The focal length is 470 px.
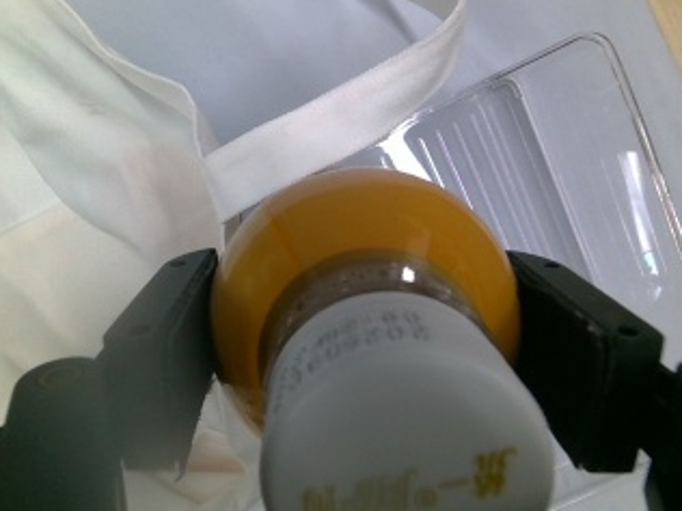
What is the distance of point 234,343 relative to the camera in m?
0.084

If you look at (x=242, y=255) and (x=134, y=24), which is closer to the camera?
(x=242, y=255)

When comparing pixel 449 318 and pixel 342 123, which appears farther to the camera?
pixel 342 123

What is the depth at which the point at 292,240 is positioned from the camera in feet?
0.261

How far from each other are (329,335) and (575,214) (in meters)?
0.250

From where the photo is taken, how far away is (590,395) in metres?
0.076

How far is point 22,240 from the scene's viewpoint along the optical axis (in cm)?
25.3

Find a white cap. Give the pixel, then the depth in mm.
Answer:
(404, 417), 54 mm

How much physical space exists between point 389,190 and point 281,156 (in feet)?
0.299

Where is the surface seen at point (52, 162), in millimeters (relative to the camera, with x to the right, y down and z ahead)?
(-125, -40, 196)

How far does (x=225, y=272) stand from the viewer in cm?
8.6

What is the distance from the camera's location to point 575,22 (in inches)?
9.98

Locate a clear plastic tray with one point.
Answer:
(560, 177)

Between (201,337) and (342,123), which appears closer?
(201,337)

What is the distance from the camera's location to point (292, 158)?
0.547 feet

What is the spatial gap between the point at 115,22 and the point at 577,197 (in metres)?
0.269

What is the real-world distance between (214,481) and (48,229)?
0.543ft

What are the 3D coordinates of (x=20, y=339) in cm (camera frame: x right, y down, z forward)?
(-18.5, 4.9, 26.0)

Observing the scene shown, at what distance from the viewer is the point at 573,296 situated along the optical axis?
0.084 meters

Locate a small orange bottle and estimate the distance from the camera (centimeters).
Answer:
[367,264], 7.6 centimeters
